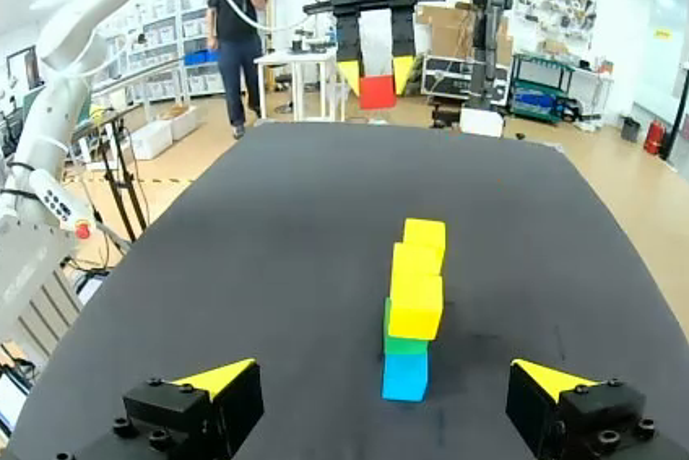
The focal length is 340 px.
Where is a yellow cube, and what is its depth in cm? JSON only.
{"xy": [416, 296], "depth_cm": 20.4}
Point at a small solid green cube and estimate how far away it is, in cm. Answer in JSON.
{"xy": [392, 345], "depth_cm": 23.3}
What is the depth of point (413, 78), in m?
3.751
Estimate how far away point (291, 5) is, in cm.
337.4
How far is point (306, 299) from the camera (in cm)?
31.2
